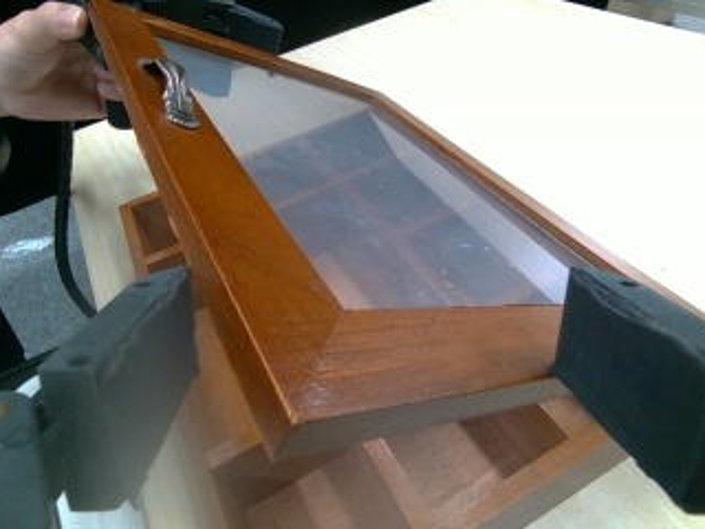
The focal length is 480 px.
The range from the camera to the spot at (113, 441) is 66 millimetres.
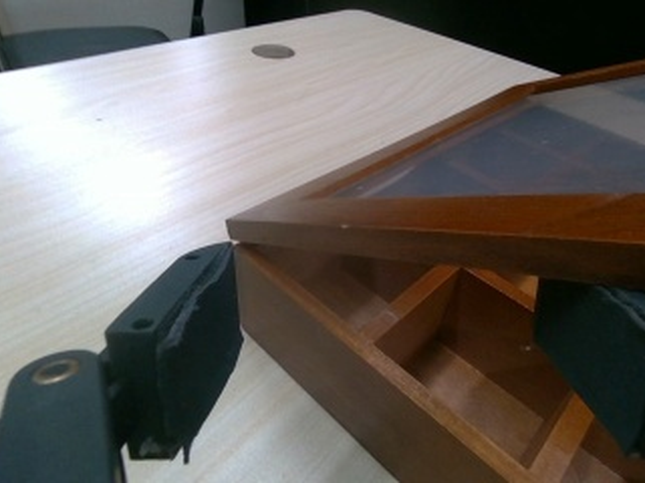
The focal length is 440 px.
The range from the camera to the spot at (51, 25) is 1383 millimetres.
